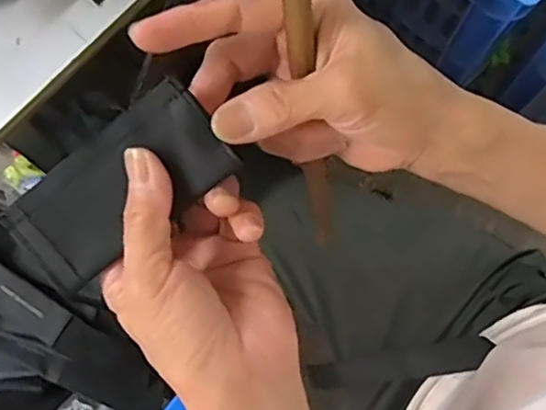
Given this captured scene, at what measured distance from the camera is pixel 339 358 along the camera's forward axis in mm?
552

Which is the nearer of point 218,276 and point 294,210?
point 218,276

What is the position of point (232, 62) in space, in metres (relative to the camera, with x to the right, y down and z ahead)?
(-0.018, -0.065, 0.278)

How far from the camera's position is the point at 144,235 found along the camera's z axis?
0.256 metres

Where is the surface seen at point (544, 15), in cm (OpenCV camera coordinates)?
(51.1, -35.6, 114.4)

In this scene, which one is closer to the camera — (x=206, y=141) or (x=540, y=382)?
(x=206, y=141)

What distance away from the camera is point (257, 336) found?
26.2cm

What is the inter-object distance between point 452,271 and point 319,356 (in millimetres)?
175

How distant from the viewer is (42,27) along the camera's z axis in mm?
405

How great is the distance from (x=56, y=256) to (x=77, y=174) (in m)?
0.040

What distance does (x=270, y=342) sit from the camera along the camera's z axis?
26.3cm

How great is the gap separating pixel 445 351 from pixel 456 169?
0.201 m

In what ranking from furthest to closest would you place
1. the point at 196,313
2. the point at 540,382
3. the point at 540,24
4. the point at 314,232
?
the point at 540,24, the point at 314,232, the point at 540,382, the point at 196,313

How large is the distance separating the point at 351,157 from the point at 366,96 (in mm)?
49

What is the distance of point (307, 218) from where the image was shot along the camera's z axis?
22.10 inches

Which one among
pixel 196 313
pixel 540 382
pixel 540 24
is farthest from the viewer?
pixel 540 24

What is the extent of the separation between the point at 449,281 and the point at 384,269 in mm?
57

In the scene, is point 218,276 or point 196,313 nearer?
point 196,313

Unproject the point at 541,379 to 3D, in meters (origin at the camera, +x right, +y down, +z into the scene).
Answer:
(0.165, 0.107, 0.373)

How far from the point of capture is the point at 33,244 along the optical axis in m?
0.279

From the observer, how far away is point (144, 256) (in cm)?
25.3

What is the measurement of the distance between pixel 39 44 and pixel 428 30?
657mm

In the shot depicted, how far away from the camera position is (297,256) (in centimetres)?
56.4
